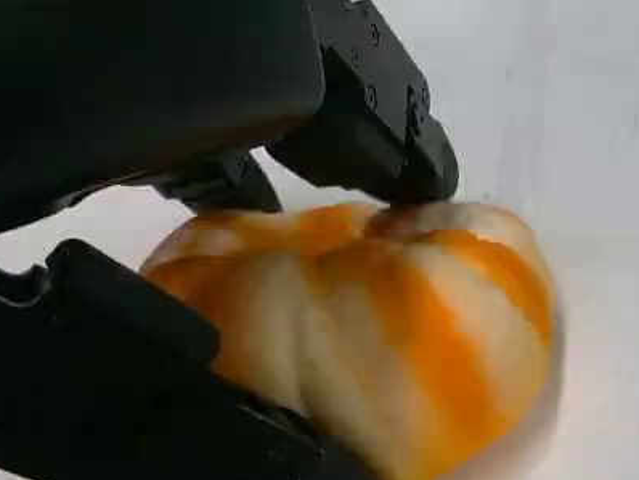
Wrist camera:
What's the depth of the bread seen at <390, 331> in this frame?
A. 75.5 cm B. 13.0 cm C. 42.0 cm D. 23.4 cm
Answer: B
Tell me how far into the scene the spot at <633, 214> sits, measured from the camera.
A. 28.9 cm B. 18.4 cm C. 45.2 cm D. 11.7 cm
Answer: B
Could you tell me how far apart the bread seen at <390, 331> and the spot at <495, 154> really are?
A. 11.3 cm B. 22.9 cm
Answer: A
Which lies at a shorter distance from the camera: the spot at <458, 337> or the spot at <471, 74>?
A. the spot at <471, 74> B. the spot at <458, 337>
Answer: B
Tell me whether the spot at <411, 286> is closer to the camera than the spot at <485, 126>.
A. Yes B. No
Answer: A
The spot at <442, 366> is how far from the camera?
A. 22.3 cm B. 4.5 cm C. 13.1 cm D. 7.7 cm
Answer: C
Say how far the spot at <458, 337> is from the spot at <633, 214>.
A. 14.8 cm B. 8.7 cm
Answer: B
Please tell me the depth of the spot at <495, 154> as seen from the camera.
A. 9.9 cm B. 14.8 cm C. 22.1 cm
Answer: C
